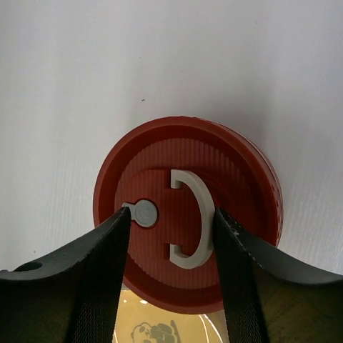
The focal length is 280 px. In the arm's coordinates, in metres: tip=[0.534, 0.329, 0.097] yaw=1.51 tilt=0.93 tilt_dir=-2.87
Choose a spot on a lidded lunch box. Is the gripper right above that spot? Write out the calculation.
Lidded lunch box: at (234, 164)
Going straight down, the gripper lands at: (174, 210)
Gap right in the image: about 0.033 m
Gap up in the image: about 0.025 m
Image right, in the arm's axes = (cos(yaw), sin(yaw)) = (cos(1.51), sin(1.51)) = (0.061, 0.998)
Image up, in the arm's axes = (-sin(yaw), cos(yaw)) = (-0.998, 0.061)
Move = gap right * image right + gap up * image up = 0.033 * (0.061, 0.998) + 0.025 * (-0.998, 0.061) = (-0.023, 0.034) m
Target = tip + move = (0.534, 0.329) + (-0.023, 0.034) = (0.511, 0.363) m
Length of the move = sqrt((-0.023)^2 + 0.034^2) = 0.041 m
Lined up (within 0.02 m)? 0.041 >= 0.02, so no
